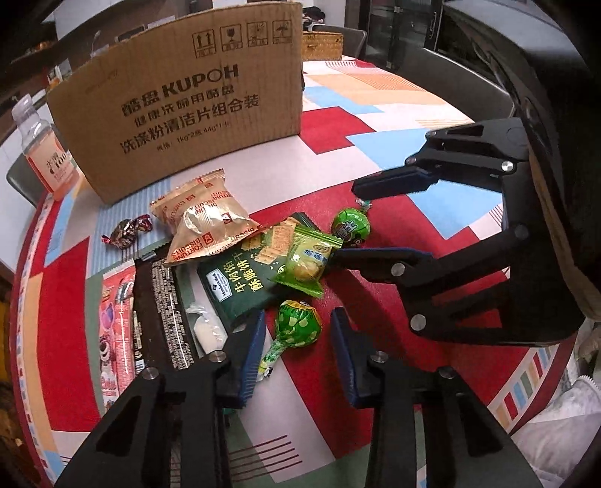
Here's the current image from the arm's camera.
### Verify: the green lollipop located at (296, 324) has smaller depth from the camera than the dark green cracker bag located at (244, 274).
yes

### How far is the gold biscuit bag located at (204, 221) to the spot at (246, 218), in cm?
around 2.6 cm

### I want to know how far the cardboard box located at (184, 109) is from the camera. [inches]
around 5.9 in

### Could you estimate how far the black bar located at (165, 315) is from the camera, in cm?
around 11.6 cm

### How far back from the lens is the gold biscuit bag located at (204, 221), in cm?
around 13.0 cm

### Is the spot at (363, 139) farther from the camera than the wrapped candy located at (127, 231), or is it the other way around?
the spot at (363, 139)

